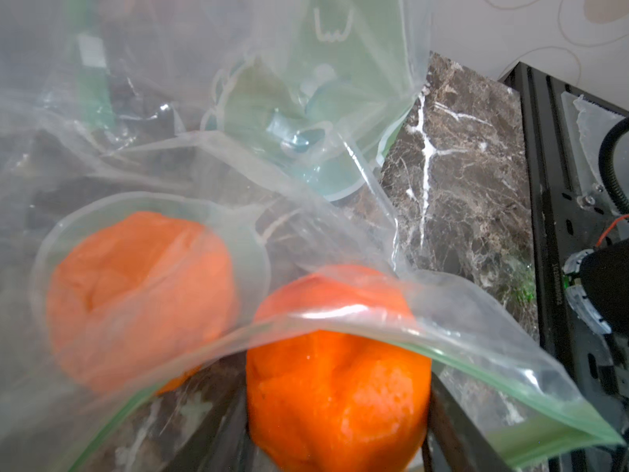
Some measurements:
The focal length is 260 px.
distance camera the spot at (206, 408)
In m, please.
It's about 0.089 m away.
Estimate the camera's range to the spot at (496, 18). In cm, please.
Close to 32.4 cm.
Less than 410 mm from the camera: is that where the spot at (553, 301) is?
Yes
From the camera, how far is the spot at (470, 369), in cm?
Somewhere near 16.2 cm.
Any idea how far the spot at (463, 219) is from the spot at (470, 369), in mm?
About 111 mm apart.
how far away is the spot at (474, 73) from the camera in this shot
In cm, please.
Estimated at 31.8 cm.
